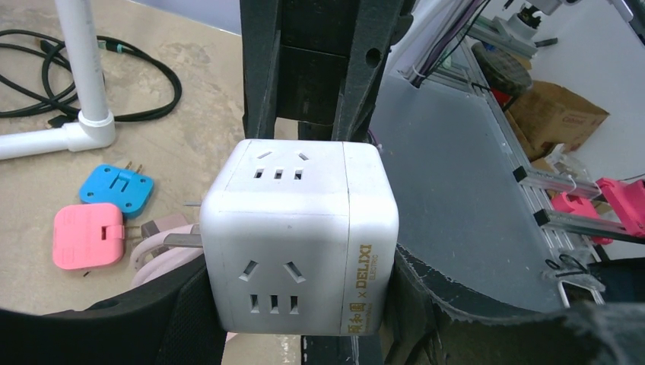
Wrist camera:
**3 cm: is the plug at pixel (301, 255) wider than that?**
yes

